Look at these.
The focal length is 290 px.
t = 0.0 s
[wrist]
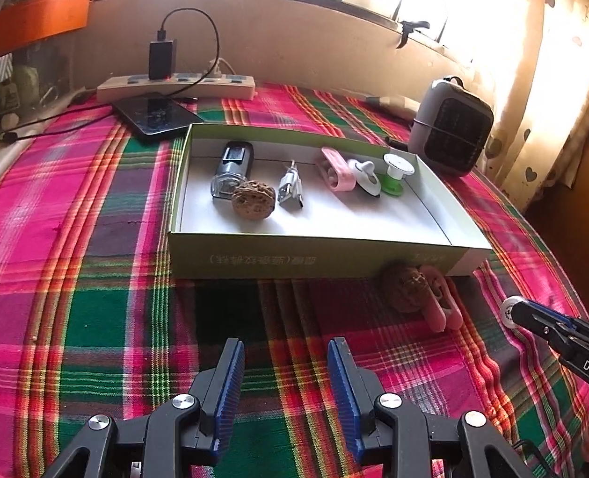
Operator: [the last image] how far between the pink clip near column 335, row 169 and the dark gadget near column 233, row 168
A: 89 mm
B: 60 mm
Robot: A
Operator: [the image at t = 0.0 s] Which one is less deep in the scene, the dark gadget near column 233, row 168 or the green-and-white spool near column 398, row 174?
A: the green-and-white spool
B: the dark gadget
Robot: B
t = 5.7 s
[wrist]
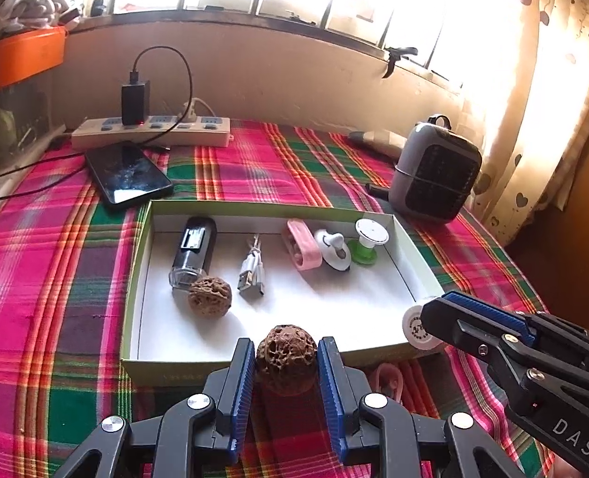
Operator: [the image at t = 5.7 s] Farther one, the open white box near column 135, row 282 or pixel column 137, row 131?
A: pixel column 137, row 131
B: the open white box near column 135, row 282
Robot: A
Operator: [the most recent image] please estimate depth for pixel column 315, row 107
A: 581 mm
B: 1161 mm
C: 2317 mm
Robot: A
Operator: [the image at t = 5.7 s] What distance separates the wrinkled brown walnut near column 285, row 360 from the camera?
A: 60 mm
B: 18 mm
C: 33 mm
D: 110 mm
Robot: D
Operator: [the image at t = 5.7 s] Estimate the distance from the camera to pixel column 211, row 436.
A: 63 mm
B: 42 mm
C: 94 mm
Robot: A
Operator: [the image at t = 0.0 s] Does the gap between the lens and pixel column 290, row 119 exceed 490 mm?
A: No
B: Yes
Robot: A
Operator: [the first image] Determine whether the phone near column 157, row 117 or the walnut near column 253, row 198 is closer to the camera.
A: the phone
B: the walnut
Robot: B
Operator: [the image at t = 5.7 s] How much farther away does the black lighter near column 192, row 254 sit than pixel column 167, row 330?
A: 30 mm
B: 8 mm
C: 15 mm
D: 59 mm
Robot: A
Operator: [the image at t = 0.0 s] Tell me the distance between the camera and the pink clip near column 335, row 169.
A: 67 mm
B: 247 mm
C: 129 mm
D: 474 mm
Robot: B
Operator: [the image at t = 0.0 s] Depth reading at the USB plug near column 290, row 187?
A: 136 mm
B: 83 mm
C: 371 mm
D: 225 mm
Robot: D
